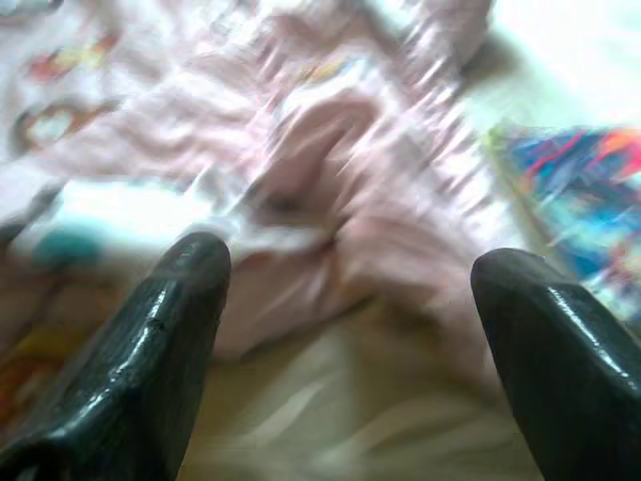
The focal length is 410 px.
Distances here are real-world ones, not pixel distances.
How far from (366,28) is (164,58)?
249mm

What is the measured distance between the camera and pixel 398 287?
223 mm

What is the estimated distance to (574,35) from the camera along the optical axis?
1.939ft

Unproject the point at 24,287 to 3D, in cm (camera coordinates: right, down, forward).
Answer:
(-15.9, 2.4, 21.2)

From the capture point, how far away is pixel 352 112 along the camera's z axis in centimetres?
27.6

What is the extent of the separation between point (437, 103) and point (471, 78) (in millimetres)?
139

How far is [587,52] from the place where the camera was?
555 mm

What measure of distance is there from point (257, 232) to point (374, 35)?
12.02 inches

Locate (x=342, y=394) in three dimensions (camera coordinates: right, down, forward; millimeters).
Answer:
(12, 95, 250)

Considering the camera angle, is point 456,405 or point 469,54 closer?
point 456,405

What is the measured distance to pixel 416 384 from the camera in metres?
0.248

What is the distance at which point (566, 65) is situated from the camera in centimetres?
53.0

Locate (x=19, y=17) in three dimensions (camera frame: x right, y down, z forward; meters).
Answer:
(-0.412, -0.305, 0.544)

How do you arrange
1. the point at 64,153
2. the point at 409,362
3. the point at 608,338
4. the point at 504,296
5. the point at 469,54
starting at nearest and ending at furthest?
the point at 608,338
the point at 504,296
the point at 409,362
the point at 64,153
the point at 469,54

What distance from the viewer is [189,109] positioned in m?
0.376

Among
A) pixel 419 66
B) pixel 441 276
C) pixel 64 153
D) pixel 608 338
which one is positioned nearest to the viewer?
pixel 608 338

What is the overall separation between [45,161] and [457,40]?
44.9 centimetres

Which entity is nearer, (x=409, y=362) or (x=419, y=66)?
(x=409, y=362)

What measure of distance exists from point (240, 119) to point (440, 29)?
0.273 metres

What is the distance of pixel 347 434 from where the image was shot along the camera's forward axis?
0.239 meters

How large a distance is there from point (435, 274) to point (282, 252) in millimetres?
96

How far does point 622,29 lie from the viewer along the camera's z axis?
0.606 meters

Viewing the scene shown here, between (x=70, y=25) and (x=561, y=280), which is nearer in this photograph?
(x=561, y=280)
